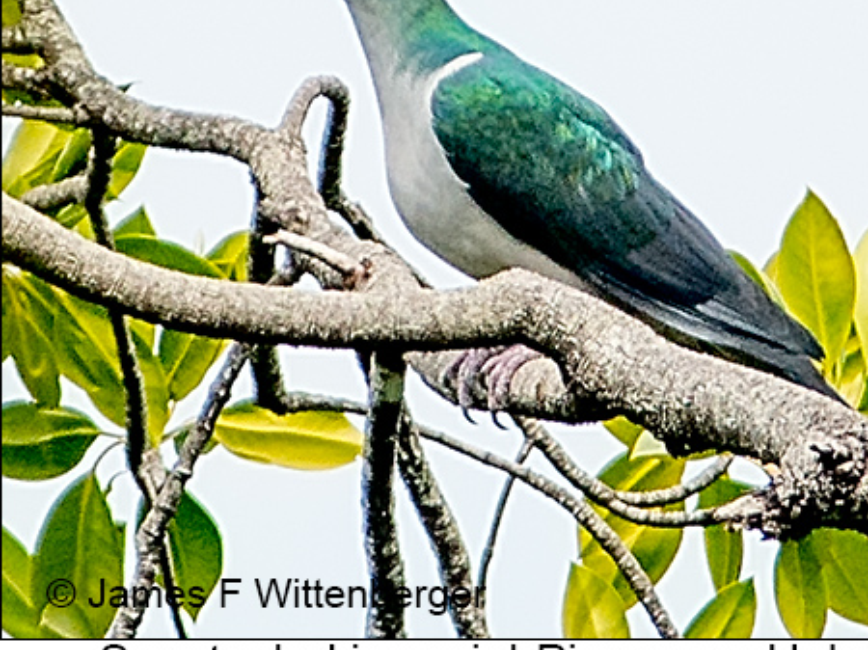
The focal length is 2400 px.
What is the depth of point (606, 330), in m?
0.871
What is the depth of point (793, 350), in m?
1.192
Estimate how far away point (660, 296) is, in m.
1.240
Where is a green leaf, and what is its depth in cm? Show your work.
Pixel: (818, 276)
Opposite edges: (807, 191), (834, 365)
Size in the image = sqrt((834 - 807)^2 + (365 - 191)^2) = 176 px
Physical size ≈ 9.0 cm
Distance = focal length * physical size / size in the image = 2400 * 9.0 / 176 = 122.7 cm
